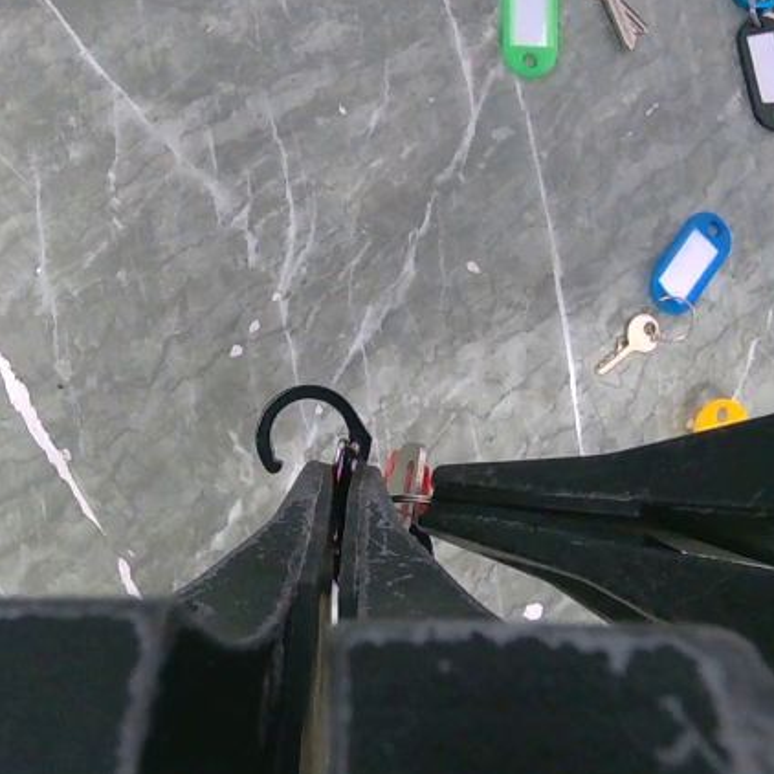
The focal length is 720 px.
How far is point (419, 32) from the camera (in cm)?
27.3
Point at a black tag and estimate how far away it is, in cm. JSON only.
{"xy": [771, 68], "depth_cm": 30.0}
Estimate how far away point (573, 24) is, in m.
0.286
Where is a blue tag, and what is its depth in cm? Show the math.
Location: (688, 263)
Edge pixels: (668, 247), (712, 278)
Size in the image = √((712 - 668)² + (278 - 247)²) = 54 px
Real size ≈ 2.2 cm
Distance = focal length × real size / size in the image = 720 × 2.2 / 54 = 29.3 cm
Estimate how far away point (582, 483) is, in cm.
11.8
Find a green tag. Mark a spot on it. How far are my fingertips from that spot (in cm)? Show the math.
Where the fingertips would meet: pixel (383, 484), depth ≈ 14.9 cm
Green tag: pixel (530, 13), depth ≈ 27.9 cm
Forward = object depth - fingertip depth = 27.9 - 14.9 = 13.0 cm
Right of the fingertips ≈ 5.9 cm
Down from the fingertips ≈ -16.7 cm
Straight-line distance = √(forward² + right² + down²) = √(13.0² + 5.9² + (-16.7)²) = 22.0 cm
